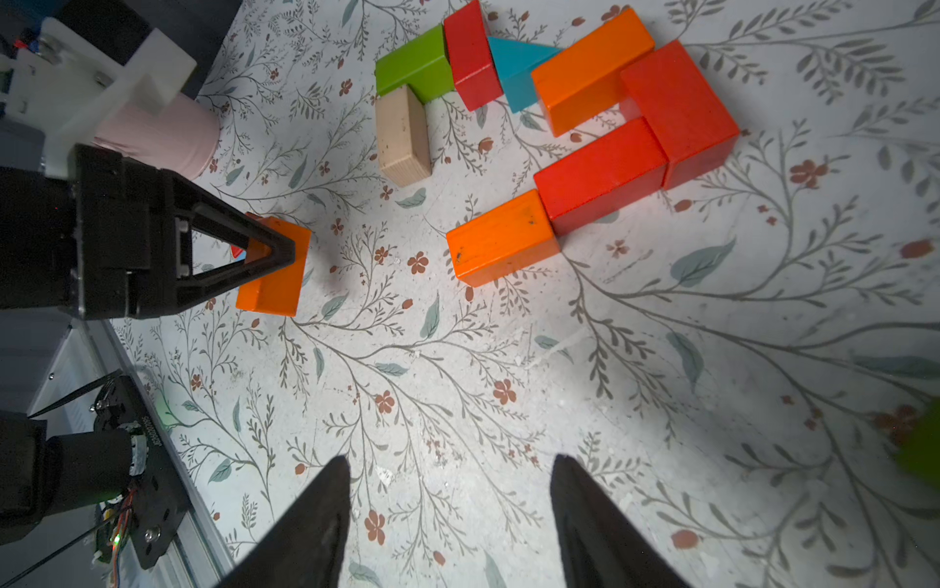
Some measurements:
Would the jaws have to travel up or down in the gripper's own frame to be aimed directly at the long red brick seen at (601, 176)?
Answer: up
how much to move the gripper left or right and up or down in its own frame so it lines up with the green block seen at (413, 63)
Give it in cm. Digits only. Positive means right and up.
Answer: -3.3, 11.7
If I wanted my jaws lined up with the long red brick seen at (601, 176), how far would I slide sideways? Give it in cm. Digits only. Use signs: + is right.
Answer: 7.4
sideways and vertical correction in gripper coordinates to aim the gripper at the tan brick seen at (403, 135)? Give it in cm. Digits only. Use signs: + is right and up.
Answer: -3.9, 7.4
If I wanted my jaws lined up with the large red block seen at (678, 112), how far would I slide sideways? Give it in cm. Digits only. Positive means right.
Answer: 10.8
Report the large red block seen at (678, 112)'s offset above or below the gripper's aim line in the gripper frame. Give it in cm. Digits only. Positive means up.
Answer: 8.7
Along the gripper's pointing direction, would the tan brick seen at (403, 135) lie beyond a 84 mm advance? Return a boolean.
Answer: True
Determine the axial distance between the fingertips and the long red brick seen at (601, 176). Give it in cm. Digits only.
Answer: 11.5
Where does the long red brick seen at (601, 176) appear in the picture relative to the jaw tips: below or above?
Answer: Above
